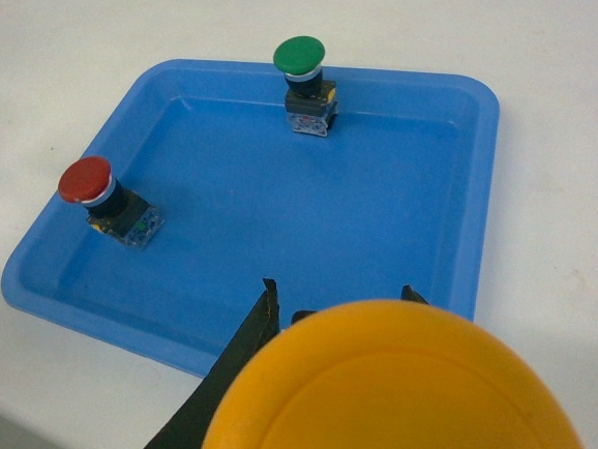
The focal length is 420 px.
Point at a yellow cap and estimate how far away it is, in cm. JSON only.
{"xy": [369, 373], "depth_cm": 6.3}
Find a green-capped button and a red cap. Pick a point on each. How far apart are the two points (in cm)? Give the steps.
Green-capped button: pixel (300, 53), depth ≈ 29.6 cm
Red cap: pixel (84, 180), depth ≈ 27.6 cm
Gap across the image ≈ 17.2 cm
Depth gap = 29.6 - 27.6 = 2.0 cm
Straight-line distance = √(gap across the image² + depth gap²) = √(17.2² + 2.0²) = 17.3 cm
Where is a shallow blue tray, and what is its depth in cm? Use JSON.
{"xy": [367, 210], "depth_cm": 30.2}
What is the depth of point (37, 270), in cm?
31.7
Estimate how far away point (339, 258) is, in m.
0.29
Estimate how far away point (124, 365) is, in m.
0.28
